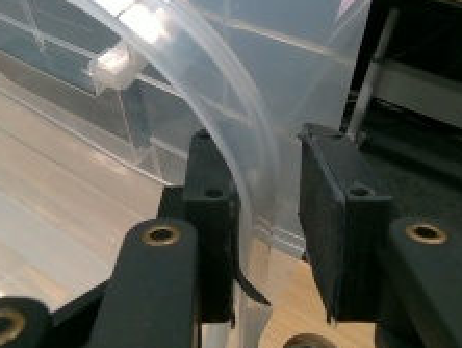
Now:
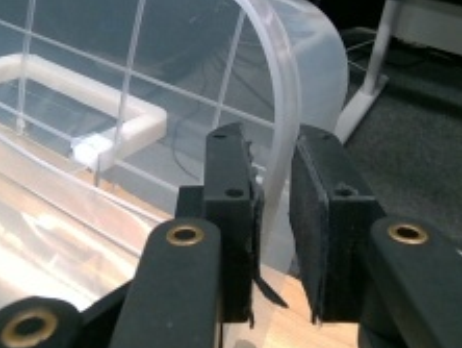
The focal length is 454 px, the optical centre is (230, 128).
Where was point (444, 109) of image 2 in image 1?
[417, 169]
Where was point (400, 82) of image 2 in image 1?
[377, 140]
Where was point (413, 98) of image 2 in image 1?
[388, 157]
